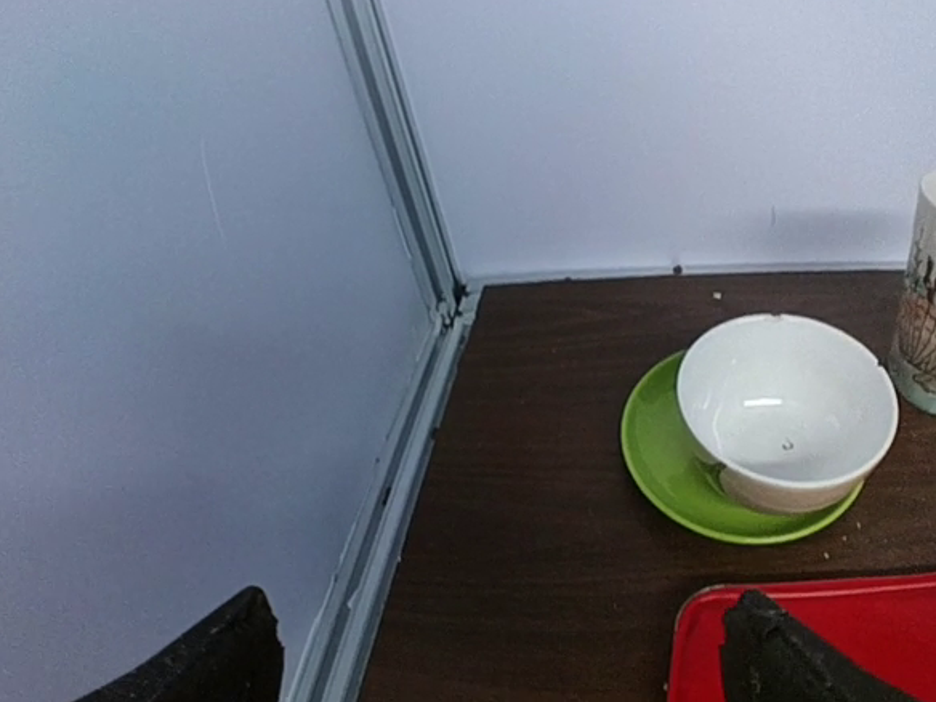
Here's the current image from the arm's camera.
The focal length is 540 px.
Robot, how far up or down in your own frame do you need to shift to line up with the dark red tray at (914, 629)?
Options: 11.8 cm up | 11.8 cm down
11.8 cm down
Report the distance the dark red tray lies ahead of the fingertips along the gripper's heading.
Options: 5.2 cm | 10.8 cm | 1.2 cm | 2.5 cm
5.2 cm
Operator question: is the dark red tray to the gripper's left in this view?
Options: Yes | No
No
